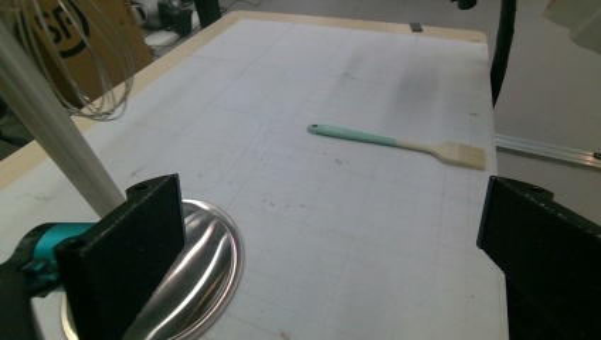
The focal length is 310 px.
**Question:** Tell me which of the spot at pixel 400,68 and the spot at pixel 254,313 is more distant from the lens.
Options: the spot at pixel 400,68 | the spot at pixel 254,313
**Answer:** the spot at pixel 400,68

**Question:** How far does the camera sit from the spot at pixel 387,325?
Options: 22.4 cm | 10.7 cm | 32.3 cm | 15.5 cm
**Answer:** 22.4 cm

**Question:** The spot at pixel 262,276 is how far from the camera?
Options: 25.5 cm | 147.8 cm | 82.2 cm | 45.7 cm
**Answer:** 25.5 cm

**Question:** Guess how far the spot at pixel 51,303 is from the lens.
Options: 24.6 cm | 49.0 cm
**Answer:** 24.6 cm

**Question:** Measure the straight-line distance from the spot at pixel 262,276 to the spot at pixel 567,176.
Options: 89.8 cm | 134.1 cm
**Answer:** 134.1 cm

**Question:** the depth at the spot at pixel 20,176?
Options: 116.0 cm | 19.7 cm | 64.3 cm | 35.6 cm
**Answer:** 35.6 cm

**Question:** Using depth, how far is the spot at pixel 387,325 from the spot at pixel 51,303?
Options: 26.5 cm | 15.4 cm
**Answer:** 26.5 cm

